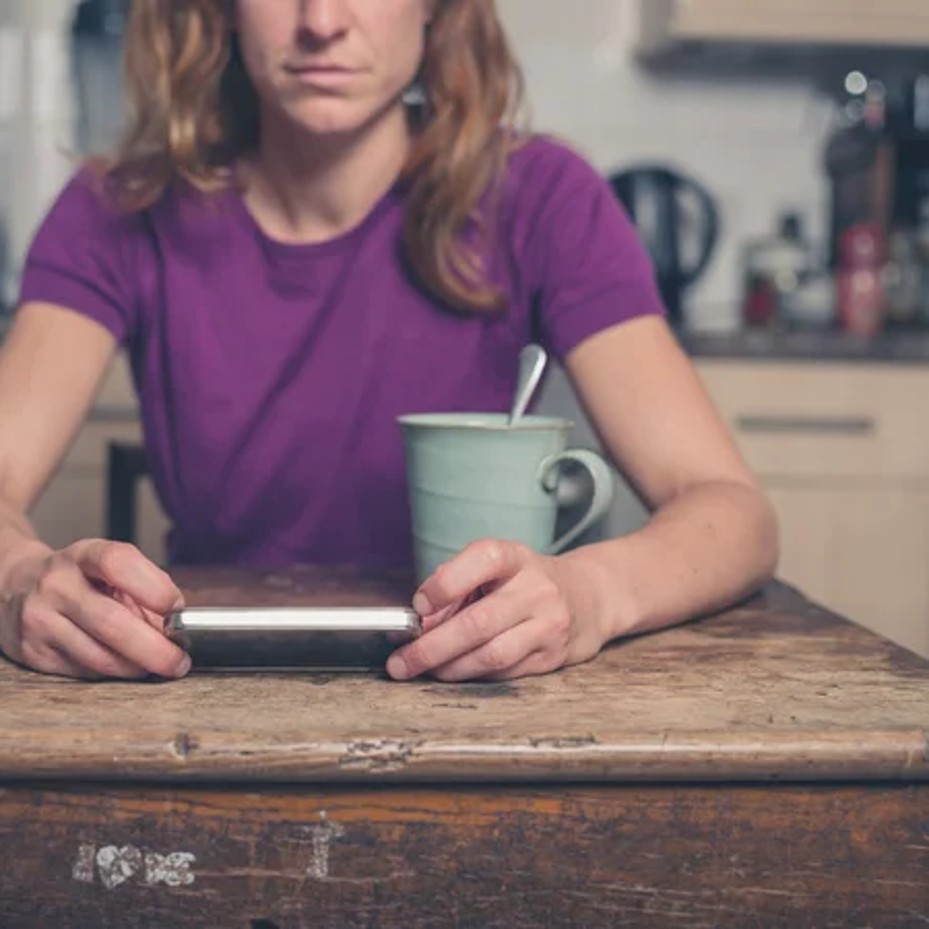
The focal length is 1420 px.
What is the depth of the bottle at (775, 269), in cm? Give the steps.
Edge pixels: (794, 212), (748, 327)
Real size ≈ 24.2 cm
Size in pixels = sqrt((794 - 748)^2 + (327 - 212)^2) = 124 px
Distance = focal length * real size / size in pixels = 1420 * 24.2 / 124 = 277.1 cm
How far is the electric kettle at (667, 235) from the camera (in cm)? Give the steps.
Edge pixels: (615, 172), (681, 324)
Real size ≈ 30.4 cm
Size in pixels = sqrt((681 - 615)^2 + (324 - 172)^2) = 166 px
Distance = focal length * real size / size in pixels = 1420 * 30.4 / 166 = 260.0 cm
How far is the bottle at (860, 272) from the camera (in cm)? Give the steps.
Edge pixels: (860, 222), (859, 336)
Real size ≈ 21.2 cm
Size in pixels = sqrt((860 - 859)^2 + (336 - 222)^2) = 114 px
Distance = focal length * real size / size in pixels = 1420 * 21.2 / 114 = 264.1 cm
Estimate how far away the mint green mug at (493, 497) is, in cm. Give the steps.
Edge pixels: (407, 491), (613, 491)
Real size ≈ 11.9 cm
Size in pixels = 613 - 407 = 206 px
Distance = focal length * real size / size in pixels = 1420 * 11.9 / 206 = 82.0 cm
